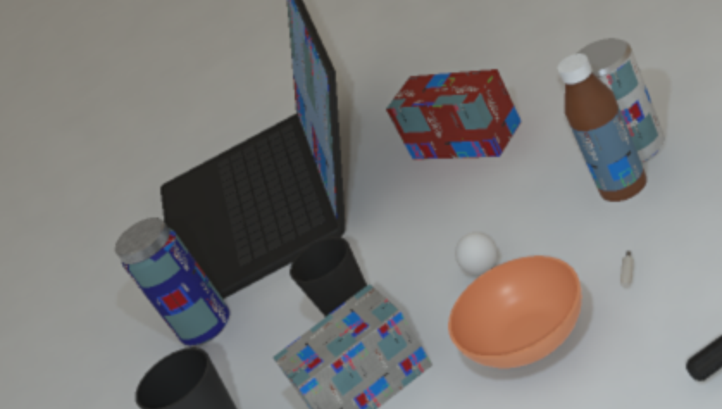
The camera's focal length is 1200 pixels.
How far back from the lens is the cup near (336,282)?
It's 3.9 feet away.
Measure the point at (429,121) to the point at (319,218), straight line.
Straight line: 0.6 feet.
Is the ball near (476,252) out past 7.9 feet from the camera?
No.
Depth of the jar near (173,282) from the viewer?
The jar near (173,282) sits about 4.2 feet away.
